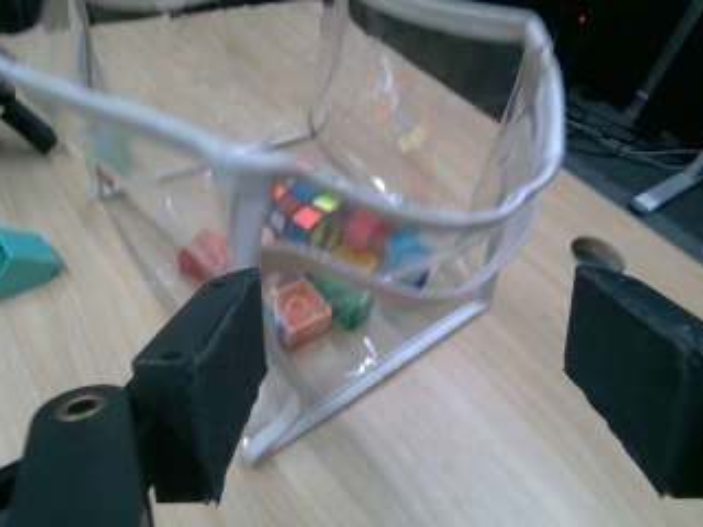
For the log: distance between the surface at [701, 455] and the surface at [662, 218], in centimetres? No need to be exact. 183 cm
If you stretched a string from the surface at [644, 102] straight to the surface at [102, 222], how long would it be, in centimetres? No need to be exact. 227 cm
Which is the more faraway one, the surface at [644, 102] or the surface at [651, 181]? the surface at [644, 102]
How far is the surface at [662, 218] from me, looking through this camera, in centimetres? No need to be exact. 158 cm
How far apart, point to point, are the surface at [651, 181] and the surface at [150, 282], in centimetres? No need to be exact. 190 cm
